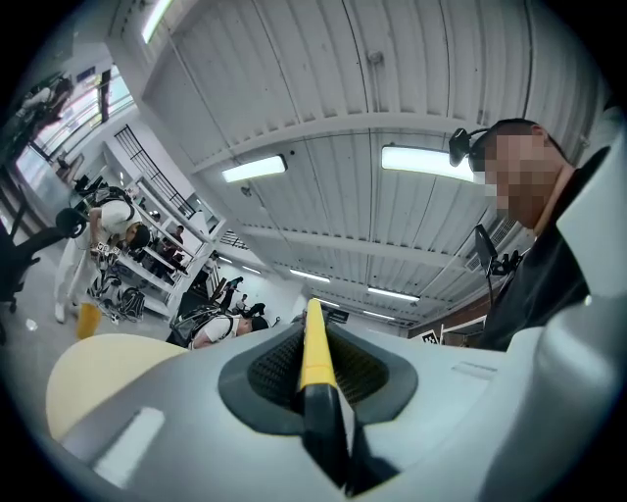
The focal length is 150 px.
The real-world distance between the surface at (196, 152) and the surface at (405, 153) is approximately 3.4 meters.
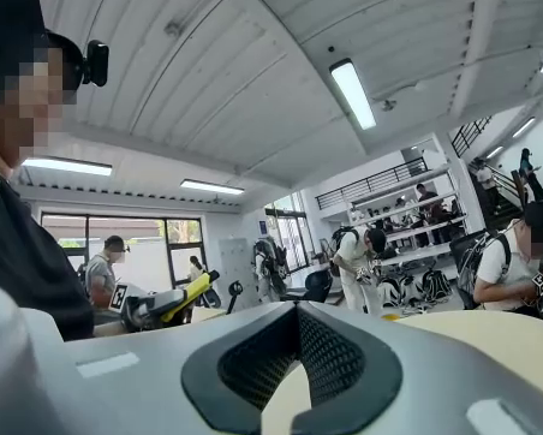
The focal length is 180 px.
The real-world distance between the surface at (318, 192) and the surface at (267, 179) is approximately 2.8 meters.
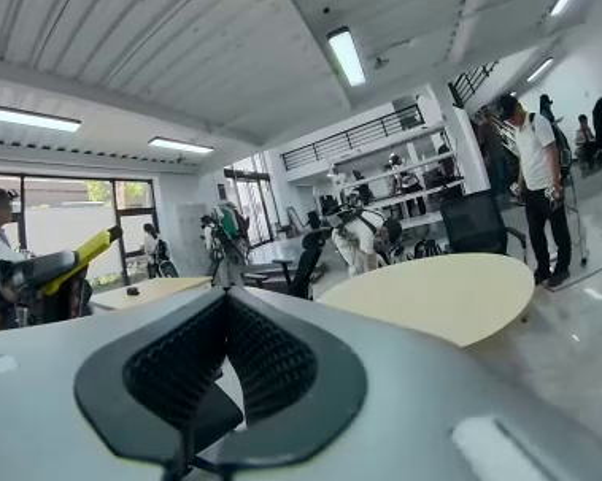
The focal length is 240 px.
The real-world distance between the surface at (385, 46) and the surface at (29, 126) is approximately 4.7 meters.
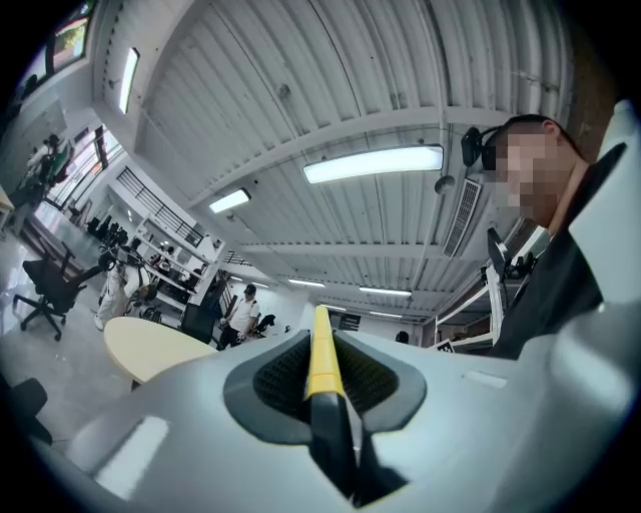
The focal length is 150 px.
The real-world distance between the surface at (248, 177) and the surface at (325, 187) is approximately 1.2 meters.
